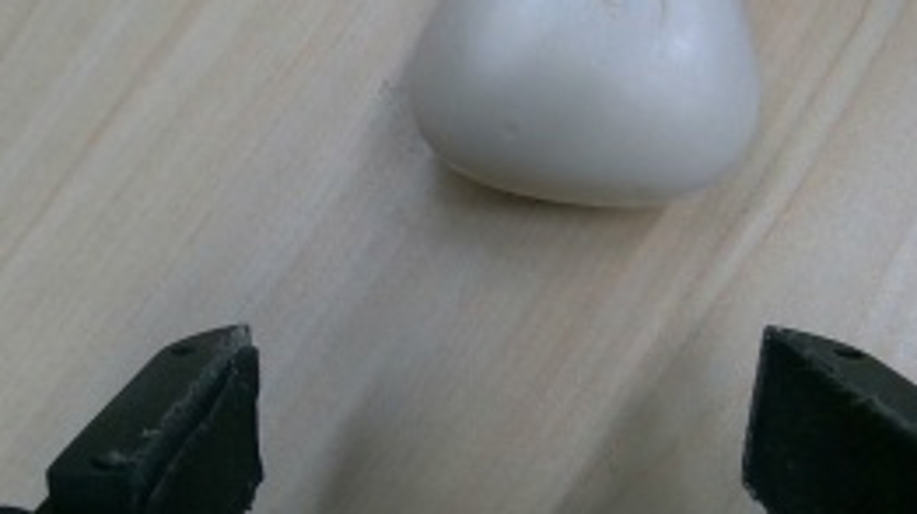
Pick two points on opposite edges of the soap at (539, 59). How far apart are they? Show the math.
Real size ~ 4.9 cm
Edge pixels: (411, 59), (754, 59)
Apparent size = 754 - 411 = 343 px
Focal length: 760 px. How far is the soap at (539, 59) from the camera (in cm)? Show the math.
Distance = focal length * real size / apparent size = 760 * 4.9 / 343 = 10.9 cm
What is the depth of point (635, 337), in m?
0.124
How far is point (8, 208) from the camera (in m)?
0.139
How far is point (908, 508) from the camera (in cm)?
7.0
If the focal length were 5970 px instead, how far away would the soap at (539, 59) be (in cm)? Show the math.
Distance = focal length * real size / apparent size = 5970 * 4.9 / 343 = 85.3 cm
